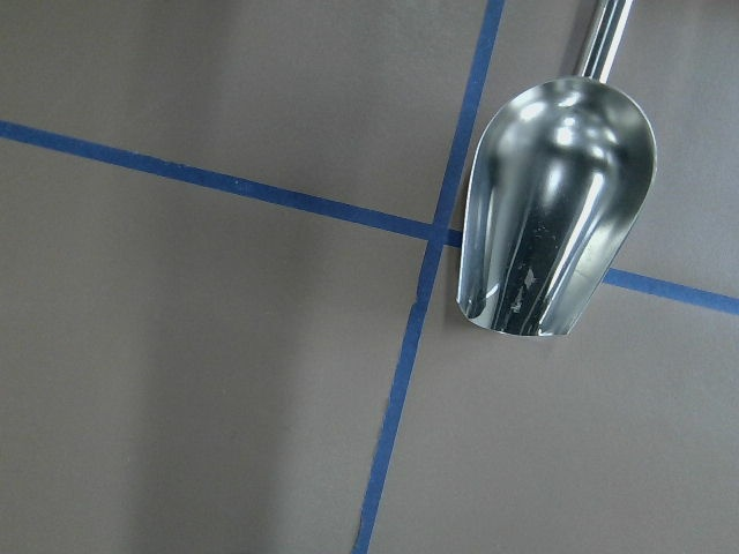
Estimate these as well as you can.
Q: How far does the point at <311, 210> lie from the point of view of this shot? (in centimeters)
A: approx. 32.3 cm
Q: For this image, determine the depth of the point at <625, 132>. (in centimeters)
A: approx. 28.7 cm
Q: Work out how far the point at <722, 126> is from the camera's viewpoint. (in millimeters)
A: approx. 322 mm
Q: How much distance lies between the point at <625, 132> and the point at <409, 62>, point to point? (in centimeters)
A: approx. 12.9 cm
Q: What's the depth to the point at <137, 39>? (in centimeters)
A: approx. 31.6 cm
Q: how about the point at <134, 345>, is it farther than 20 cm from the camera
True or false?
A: true
